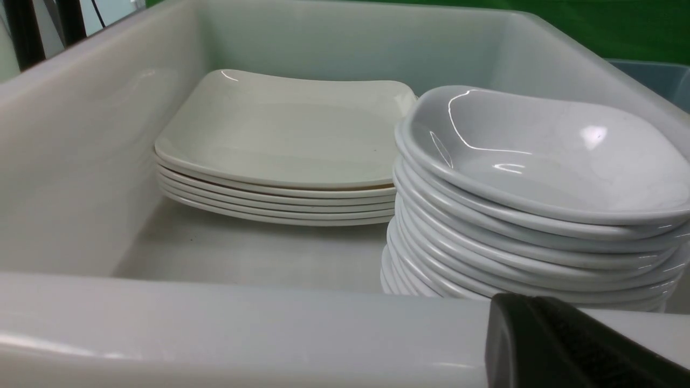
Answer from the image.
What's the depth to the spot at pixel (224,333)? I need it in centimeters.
12.7 cm.

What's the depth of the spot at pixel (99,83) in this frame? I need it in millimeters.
343 mm.

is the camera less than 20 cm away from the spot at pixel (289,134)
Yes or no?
No.

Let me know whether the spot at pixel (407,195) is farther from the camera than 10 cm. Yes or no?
Yes.

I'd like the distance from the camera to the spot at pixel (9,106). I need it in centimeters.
25.8 cm.

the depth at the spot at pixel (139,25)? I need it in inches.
16.3 in.

